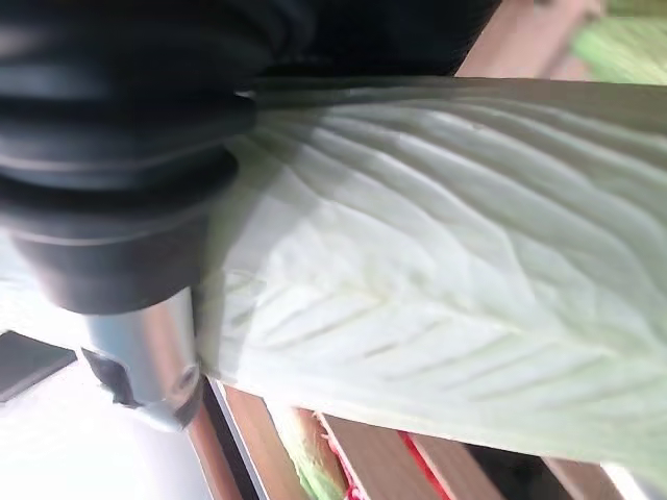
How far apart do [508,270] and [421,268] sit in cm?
2.0

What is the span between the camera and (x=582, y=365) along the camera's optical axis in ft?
0.253

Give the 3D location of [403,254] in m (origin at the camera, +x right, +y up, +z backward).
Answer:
(0.022, 0.003, -0.084)

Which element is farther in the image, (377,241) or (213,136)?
(377,241)

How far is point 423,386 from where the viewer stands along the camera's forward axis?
9.3 cm

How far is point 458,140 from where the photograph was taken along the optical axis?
0.087 m

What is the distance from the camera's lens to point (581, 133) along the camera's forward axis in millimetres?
82

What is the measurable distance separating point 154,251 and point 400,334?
0.064m

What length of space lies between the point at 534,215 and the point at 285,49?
0.223 ft

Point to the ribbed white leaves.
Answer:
(437, 270)

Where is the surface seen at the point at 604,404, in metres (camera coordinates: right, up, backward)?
(0.069, -0.034, -0.079)

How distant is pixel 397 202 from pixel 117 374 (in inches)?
3.52

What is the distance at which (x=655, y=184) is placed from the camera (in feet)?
0.250

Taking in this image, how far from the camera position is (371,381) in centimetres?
9.6

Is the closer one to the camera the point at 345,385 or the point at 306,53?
the point at 306,53

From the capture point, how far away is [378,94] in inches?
2.93

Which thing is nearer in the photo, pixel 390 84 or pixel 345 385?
pixel 390 84

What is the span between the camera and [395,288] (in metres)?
0.083
